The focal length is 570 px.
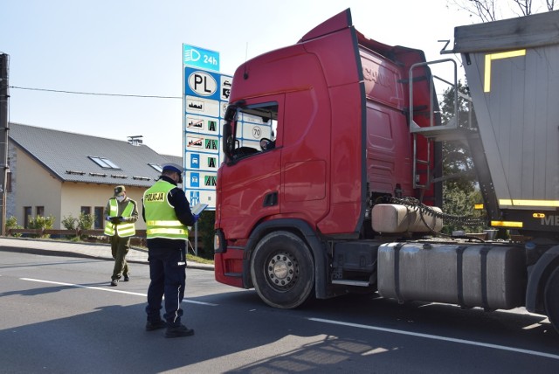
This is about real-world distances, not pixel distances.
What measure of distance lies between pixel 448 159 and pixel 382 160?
4.37ft

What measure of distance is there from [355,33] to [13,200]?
97.4 feet

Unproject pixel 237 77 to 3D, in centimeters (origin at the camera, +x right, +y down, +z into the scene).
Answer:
(-60, -156, 807)

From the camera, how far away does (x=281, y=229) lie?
735 centimetres

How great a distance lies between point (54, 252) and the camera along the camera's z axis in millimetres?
16766

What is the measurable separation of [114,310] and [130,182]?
26.4m

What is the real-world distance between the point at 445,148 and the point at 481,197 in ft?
6.44

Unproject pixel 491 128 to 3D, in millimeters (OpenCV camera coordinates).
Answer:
(2169, -604, 5793)

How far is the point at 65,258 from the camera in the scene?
15.8 m

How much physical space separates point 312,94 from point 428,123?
70.8 inches

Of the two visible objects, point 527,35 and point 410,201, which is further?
point 410,201

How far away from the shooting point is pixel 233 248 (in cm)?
776

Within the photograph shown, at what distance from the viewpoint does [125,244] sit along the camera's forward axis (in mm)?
9711

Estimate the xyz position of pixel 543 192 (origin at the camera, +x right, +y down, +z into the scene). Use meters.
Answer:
(2.57, 0.06, 5.51)

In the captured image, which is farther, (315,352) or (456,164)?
(456,164)

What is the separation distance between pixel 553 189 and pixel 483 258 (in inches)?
37.4

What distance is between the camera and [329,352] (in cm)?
529

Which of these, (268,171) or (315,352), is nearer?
(315,352)

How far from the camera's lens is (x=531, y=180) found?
558 cm

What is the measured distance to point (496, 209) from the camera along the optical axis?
19.4 ft

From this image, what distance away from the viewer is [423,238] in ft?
24.0
